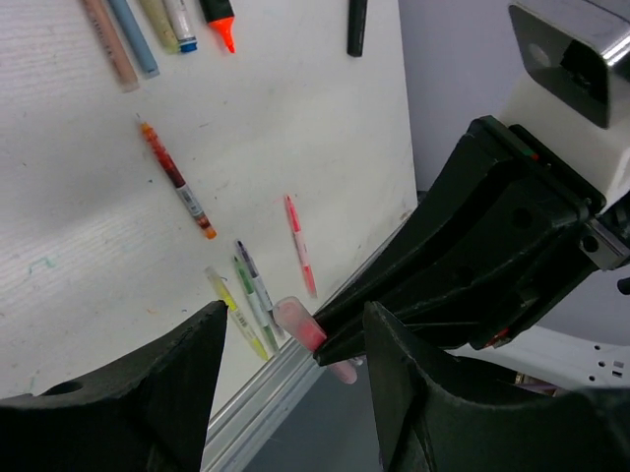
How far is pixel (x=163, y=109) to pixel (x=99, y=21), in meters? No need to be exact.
0.07 meters

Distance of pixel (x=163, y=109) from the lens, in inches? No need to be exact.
12 inches

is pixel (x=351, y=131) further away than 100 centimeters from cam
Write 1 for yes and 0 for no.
0

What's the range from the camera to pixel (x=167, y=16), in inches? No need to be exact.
12 inches

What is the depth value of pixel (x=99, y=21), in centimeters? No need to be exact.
26 centimeters

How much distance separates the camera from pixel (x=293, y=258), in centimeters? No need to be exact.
46 centimeters

